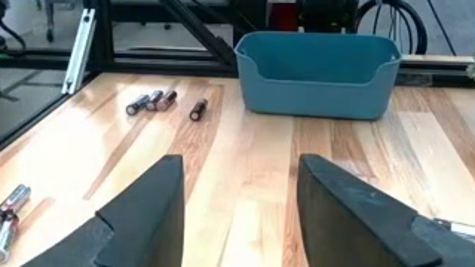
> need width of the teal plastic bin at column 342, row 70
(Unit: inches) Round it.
about 7 inches
